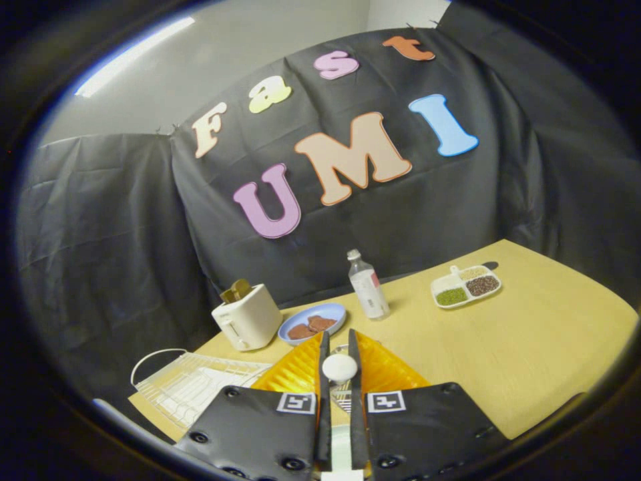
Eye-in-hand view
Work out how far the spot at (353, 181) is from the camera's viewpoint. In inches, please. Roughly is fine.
30 in
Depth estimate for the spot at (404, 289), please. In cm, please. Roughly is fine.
57 cm
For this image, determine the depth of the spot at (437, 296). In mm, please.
425 mm
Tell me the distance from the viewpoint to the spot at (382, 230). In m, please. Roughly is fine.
0.77 m
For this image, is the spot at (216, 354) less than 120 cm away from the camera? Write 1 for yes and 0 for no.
1
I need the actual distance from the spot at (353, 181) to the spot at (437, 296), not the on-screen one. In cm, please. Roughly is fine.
54 cm
